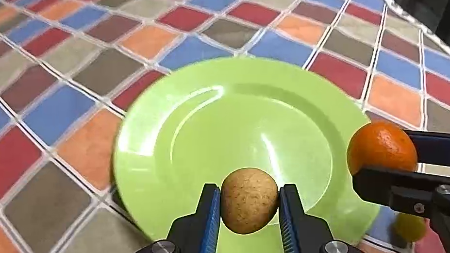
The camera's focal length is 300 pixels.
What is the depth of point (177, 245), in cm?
8.4
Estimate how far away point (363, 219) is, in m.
0.191
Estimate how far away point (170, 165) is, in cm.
22.2
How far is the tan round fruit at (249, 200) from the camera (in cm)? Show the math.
Real size ≈ 2.6 cm
Opposite edges: (249, 168), (249, 233)
Apparent size = 233 - 168 = 65 px
Depth = focal length × real size / apparent size = 300 × 2.6 / 65 = 12.0 cm
